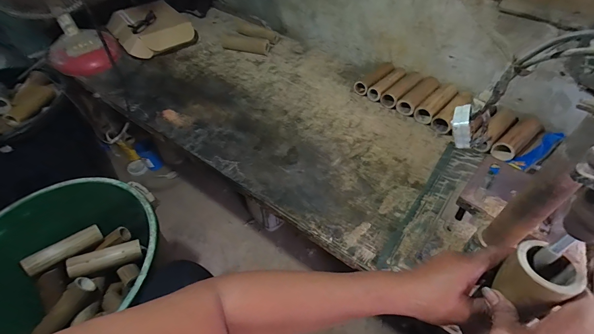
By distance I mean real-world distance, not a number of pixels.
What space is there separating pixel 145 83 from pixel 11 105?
43.6cm

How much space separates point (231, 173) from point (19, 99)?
0.86 m

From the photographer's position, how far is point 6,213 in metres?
0.73

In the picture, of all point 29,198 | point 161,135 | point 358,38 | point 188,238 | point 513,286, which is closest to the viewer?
point 513,286

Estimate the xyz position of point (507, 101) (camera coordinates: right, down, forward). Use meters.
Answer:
(0.630, -0.197, 0.910)

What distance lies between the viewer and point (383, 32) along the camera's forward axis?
1.01m

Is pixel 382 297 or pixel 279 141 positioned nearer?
pixel 382 297

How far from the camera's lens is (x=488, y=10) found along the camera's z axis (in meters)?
0.83

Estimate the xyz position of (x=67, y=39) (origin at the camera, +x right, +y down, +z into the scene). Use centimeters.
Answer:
(-87.1, -48.4, 115.3)

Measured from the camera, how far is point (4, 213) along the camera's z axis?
727 mm

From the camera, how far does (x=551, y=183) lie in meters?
0.38

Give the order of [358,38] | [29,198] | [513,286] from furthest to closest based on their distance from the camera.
[358,38] > [29,198] > [513,286]

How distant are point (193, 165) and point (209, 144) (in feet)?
2.12

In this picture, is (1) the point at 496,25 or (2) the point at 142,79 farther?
(2) the point at 142,79

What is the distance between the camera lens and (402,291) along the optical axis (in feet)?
1.17

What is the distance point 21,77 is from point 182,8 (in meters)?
0.64

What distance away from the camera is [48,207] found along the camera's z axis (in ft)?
2.58

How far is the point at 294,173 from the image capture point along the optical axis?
2.598ft

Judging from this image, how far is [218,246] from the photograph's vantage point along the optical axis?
49.20 inches

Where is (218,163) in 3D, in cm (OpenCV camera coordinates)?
(-20.8, -0.8, 80.8)

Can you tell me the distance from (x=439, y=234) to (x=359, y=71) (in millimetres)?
667

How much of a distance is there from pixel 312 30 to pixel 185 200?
0.91m

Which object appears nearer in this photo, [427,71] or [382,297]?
[382,297]
